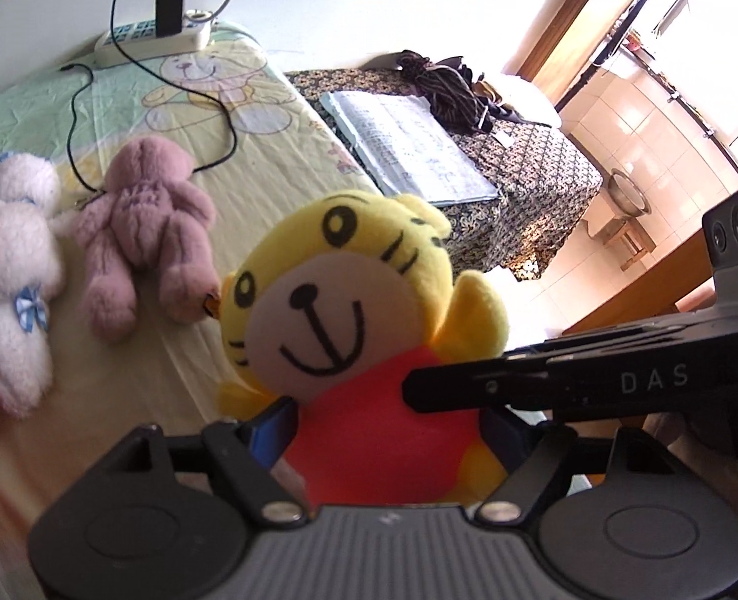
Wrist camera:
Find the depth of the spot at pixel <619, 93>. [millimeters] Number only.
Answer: 1624
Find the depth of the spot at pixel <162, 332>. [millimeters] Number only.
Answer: 198
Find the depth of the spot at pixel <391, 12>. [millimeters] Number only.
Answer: 607
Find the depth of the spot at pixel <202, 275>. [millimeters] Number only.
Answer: 185
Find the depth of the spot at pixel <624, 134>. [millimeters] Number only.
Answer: 1748
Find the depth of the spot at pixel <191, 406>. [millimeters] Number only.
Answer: 184
